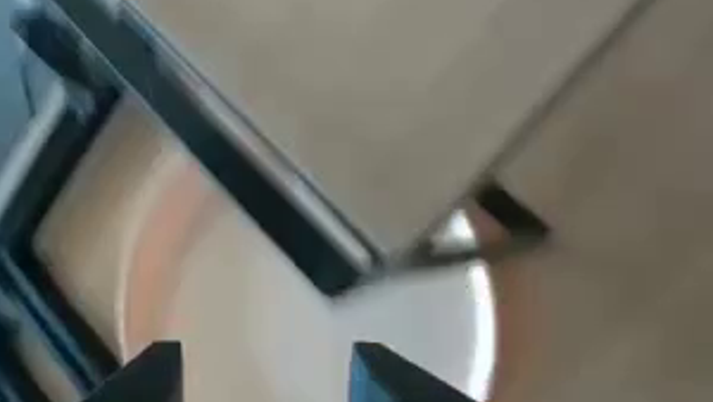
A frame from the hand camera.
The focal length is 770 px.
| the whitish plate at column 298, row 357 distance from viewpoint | 363 mm. |
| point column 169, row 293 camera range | 392 mm. |
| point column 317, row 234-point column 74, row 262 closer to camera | Point column 317, row 234. |
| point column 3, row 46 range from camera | 1635 mm. |
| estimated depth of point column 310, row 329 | 362 mm. |
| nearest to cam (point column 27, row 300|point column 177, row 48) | Point column 177, row 48. |
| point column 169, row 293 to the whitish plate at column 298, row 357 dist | 80 mm. |
